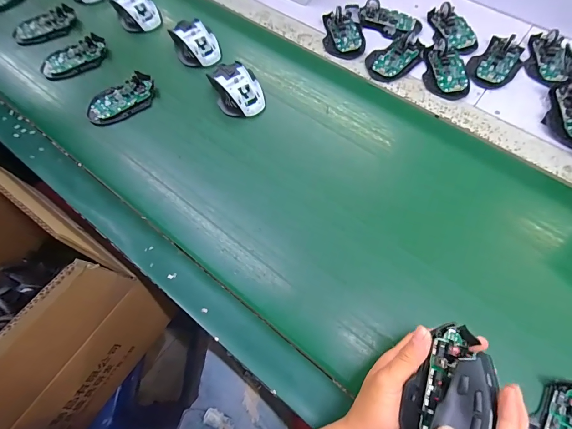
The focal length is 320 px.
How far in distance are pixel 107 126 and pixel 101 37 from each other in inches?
7.82

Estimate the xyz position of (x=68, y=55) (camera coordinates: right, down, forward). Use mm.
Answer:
(-385, -282, 577)

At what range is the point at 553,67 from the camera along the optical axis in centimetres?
52.3

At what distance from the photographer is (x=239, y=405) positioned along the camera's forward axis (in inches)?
18.69

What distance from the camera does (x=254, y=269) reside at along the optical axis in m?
0.407

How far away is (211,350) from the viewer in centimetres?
52.7

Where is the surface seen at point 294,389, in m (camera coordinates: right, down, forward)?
(0.009, 0.194, 0.351)

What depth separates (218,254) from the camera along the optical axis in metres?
0.420

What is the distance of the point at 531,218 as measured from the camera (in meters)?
0.428

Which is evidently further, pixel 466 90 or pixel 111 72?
pixel 111 72

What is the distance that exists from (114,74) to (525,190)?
69.1cm

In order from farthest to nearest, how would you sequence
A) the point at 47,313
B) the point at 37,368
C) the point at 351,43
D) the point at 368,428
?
the point at 351,43
the point at 37,368
the point at 47,313
the point at 368,428

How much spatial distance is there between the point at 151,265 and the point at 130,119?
25.9 centimetres

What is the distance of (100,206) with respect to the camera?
0.452m

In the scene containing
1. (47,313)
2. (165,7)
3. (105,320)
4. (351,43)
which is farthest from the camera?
(165,7)

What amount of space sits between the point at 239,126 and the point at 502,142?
1.318ft

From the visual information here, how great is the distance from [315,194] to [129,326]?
39.6 centimetres

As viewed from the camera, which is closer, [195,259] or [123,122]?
[195,259]

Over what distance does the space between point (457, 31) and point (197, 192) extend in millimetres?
534

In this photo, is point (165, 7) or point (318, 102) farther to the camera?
point (165, 7)

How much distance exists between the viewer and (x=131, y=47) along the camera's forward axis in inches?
23.56

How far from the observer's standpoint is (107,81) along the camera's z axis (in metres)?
0.572

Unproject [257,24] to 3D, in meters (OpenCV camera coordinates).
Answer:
(-0.055, -0.359, 0.608)
